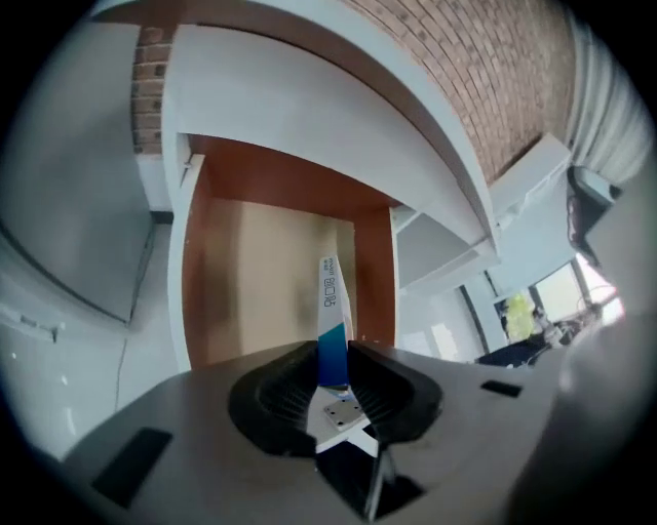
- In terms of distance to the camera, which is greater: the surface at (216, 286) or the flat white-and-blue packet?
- The surface at (216, 286).
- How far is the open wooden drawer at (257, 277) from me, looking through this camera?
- 21 centimeters.
